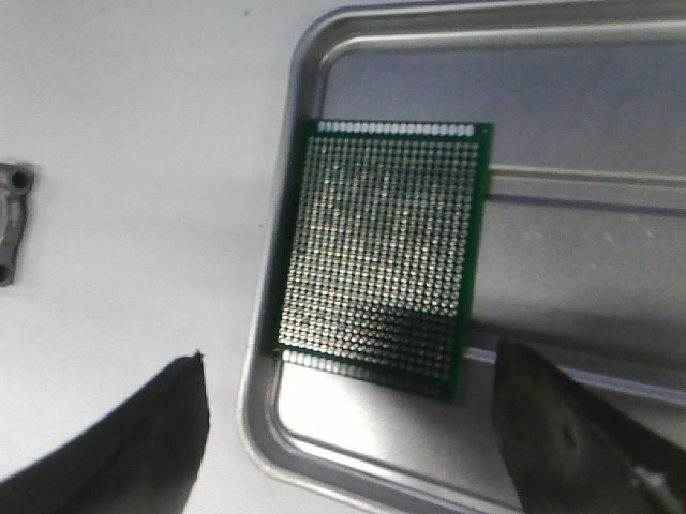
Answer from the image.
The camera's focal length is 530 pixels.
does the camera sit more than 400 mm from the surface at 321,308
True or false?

false

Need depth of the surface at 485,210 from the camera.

approx. 152 mm

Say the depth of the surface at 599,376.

approx. 135 mm

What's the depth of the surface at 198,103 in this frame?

approx. 203 mm

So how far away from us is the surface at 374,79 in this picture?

approx. 172 mm

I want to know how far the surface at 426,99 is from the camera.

approx. 164 mm

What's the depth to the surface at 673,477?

approx. 66 mm

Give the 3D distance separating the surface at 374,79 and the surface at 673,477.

approx. 138 mm

